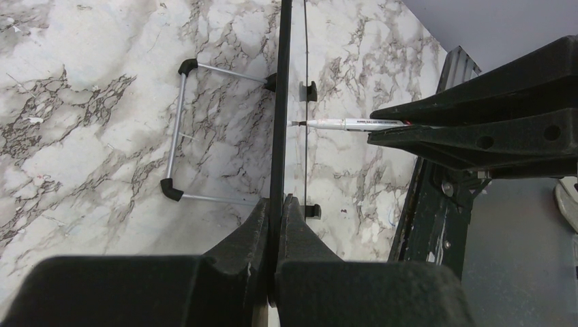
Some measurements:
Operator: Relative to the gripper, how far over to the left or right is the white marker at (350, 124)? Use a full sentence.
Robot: The sideways correction needed to align the end effector with the white marker at (350, 124) is 5.2 centimeters to the right.
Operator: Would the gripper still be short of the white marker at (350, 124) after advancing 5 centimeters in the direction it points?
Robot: yes
